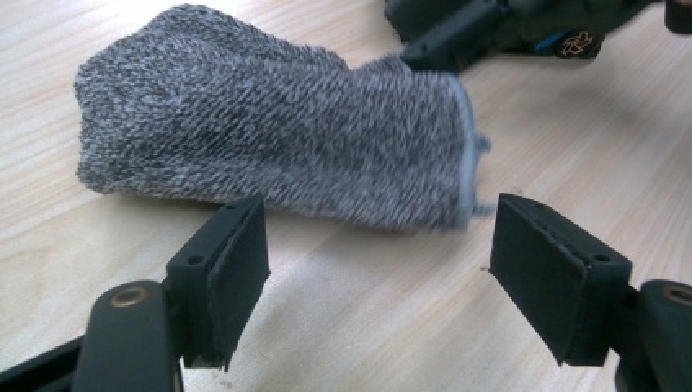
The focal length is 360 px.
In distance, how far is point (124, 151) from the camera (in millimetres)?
121

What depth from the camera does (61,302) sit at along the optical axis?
0.124 meters

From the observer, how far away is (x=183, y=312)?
0.067 metres

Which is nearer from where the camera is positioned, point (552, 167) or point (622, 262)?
point (622, 262)

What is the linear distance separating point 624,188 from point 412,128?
13.3 cm

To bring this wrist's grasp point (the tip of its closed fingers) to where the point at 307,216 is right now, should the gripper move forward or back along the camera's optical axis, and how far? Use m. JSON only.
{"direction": "forward", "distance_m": 0.037}

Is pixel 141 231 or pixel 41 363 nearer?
pixel 41 363

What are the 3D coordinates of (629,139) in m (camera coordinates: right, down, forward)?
(0.158, -0.032, 0.196)

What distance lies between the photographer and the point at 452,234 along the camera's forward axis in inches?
6.11

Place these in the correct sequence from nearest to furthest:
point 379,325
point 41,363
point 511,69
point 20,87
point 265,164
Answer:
point 41,363
point 265,164
point 379,325
point 20,87
point 511,69

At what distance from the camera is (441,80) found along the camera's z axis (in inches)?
4.30

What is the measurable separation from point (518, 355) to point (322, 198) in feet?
0.317

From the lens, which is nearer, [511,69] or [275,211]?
[275,211]

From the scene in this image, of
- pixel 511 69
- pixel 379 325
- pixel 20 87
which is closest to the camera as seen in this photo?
pixel 379 325

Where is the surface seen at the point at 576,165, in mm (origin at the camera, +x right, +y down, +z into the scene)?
(119, -16, 182)

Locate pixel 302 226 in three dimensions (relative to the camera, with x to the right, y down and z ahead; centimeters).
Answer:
(-1.8, 1.2, 14.8)

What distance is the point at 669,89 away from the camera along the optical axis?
220mm

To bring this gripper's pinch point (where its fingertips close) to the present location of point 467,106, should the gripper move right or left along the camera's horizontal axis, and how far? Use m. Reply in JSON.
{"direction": "right", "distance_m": 0.027}

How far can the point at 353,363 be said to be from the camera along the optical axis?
0.417 feet

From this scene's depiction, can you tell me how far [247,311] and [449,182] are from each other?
0.076 meters

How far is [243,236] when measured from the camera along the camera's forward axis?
8.2 centimetres

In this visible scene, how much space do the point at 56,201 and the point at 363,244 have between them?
124 millimetres

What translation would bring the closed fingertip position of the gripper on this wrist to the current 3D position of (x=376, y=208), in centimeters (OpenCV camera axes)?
(0.1, -0.3, 1.1)

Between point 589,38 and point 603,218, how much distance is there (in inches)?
4.42

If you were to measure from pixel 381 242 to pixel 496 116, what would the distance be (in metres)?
0.100

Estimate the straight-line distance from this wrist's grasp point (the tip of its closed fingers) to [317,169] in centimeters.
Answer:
2.9

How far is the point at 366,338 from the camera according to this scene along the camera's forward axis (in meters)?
0.131
